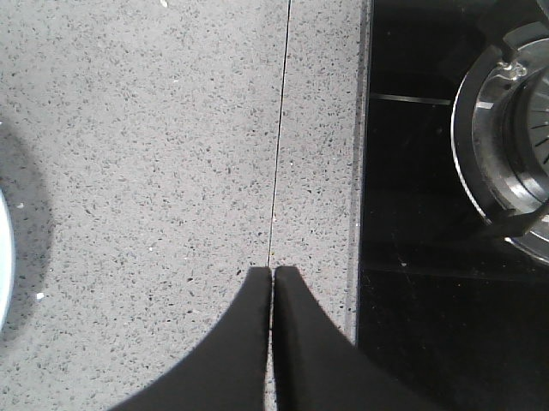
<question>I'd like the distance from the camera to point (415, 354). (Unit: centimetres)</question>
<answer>26.5 cm</answer>
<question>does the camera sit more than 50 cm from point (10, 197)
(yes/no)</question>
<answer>no</answer>
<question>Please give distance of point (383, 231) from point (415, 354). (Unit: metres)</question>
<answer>0.078 m</answer>
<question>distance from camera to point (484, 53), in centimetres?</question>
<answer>30.4 cm</answer>
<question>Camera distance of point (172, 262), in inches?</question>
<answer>10.6 in</answer>
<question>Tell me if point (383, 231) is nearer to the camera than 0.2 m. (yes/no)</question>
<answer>no</answer>
